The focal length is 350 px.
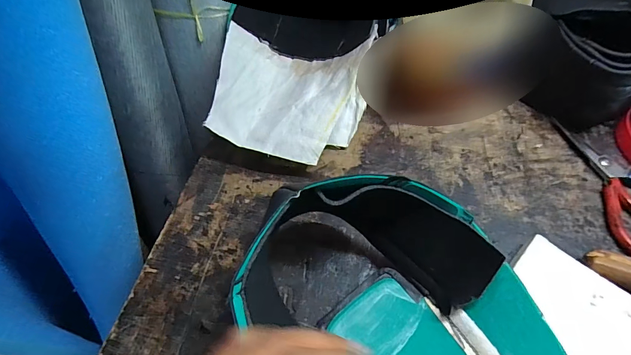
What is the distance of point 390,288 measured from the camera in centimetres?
27.6

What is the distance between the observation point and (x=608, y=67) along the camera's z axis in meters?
0.326

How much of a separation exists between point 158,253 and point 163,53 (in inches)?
10.41

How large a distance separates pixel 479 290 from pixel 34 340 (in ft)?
1.618

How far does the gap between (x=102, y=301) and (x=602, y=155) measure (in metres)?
0.579

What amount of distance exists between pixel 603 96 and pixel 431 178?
0.181 metres

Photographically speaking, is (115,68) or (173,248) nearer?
(173,248)

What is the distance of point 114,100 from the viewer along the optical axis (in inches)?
16.63

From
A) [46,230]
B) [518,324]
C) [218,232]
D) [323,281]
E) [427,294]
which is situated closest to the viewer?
[518,324]

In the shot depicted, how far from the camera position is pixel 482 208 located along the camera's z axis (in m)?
0.343

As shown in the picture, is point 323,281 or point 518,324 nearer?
point 518,324

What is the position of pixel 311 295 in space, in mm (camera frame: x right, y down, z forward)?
(-4, 103, 300)

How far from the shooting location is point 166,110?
0.465 meters

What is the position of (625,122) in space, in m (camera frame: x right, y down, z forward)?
(0.335, -0.060, 0.374)

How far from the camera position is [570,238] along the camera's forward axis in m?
0.319

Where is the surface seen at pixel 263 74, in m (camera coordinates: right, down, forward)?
(-0.063, -0.126, 0.424)

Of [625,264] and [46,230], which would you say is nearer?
[625,264]

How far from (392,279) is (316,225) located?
3.69 inches

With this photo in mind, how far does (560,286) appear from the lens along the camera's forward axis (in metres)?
0.271

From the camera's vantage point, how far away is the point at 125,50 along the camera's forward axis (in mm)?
402

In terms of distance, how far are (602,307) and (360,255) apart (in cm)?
18.6

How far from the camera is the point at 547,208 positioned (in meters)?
0.338

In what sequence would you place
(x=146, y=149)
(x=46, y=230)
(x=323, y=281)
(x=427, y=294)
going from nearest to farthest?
1. (x=427, y=294)
2. (x=323, y=281)
3. (x=46, y=230)
4. (x=146, y=149)
